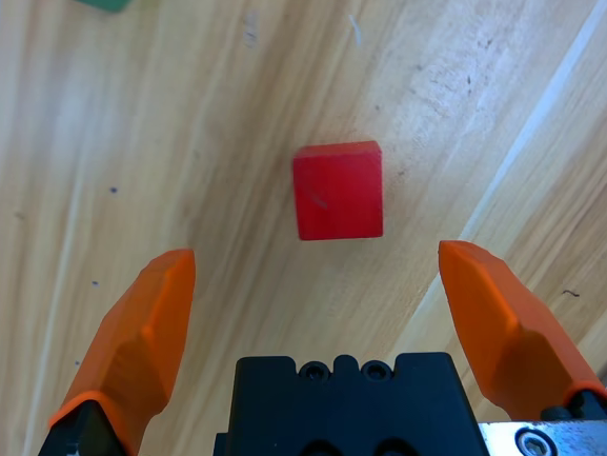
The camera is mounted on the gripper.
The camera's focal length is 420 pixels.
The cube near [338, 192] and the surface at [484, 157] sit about eight centimetres from each other.
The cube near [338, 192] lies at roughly nineteen centimetres from the camera.
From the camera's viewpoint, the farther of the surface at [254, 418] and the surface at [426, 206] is the surface at [426, 206].
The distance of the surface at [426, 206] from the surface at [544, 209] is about six centimetres.
